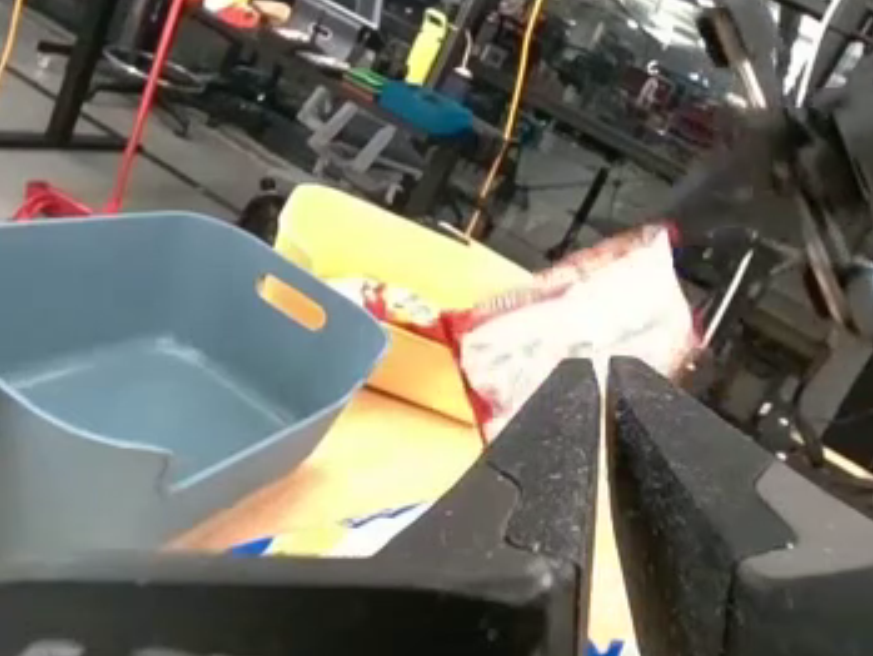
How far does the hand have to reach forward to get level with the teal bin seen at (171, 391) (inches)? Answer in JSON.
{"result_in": 11.5}
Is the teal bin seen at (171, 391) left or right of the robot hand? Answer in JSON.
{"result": "left"}
